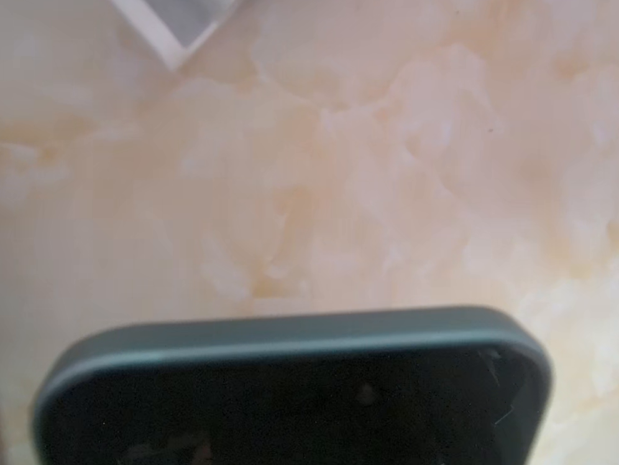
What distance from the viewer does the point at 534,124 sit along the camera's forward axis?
12.6 cm

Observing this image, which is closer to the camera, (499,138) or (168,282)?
(168,282)

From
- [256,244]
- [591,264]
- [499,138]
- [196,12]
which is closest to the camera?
[196,12]

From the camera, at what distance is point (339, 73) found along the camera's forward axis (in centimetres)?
10.1

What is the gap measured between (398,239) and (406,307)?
0.060 feet

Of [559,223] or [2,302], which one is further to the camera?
[559,223]

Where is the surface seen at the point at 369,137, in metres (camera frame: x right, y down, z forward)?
(0.014, -0.021, 0.106)

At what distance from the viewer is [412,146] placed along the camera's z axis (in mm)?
111

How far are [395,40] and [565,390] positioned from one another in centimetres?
12.6

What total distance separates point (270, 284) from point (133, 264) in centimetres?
3.1

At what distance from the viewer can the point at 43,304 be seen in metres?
0.08

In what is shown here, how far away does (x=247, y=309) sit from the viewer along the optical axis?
0.10 m

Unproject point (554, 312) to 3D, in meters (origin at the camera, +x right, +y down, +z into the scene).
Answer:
(0.081, 0.026, 0.140)

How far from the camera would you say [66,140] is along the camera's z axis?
80 mm

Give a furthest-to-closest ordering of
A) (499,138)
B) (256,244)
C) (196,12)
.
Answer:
(499,138), (256,244), (196,12)

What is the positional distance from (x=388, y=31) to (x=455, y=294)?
0.07 meters

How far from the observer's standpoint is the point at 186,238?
0.09 metres

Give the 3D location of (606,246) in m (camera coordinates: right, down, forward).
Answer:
(0.101, 0.005, 0.145)

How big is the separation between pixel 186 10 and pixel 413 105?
2.37 inches

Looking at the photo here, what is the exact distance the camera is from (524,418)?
60mm

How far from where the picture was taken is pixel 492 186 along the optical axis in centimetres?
12.3

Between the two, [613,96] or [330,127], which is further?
[613,96]
